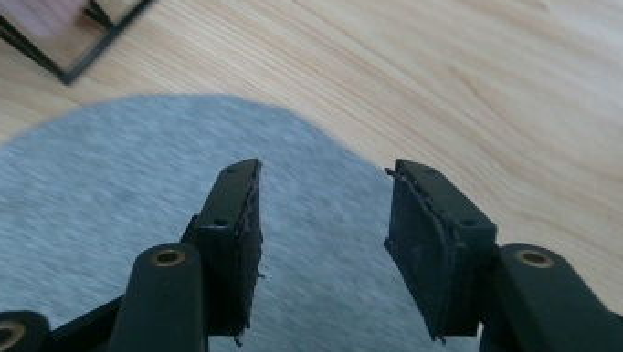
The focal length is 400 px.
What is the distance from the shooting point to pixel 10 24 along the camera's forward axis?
0.492 feet

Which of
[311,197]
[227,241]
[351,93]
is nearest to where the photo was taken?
[227,241]

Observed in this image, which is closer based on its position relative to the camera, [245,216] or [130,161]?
[245,216]

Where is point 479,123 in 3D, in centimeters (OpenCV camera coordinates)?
(7.3, -2.3, 17.5)

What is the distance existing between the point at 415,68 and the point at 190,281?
0.500 feet

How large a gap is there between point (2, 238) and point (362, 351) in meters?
0.14

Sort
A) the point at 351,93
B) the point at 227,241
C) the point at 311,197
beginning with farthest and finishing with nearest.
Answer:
the point at 351,93 > the point at 311,197 > the point at 227,241

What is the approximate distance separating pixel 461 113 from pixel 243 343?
0.13 m

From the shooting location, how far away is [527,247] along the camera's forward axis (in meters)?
0.07

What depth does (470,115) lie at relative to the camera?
6.93 inches

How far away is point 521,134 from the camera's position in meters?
0.17

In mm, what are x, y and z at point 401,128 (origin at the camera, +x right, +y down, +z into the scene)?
(38, -21, 173)

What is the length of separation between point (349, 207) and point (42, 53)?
160 mm

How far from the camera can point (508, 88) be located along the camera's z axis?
0.594 ft

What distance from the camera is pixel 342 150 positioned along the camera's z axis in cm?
16.5

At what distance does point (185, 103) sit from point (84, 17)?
0.08m

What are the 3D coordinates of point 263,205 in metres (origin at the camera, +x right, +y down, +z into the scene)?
(-0.018, 0.011, 0.153)

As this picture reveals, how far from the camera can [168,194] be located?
155mm

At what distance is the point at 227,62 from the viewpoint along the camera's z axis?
0.593ft

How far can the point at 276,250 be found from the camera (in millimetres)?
148

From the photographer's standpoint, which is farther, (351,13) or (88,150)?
(351,13)

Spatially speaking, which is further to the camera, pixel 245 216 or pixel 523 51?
pixel 523 51

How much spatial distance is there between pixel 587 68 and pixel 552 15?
3.1 centimetres
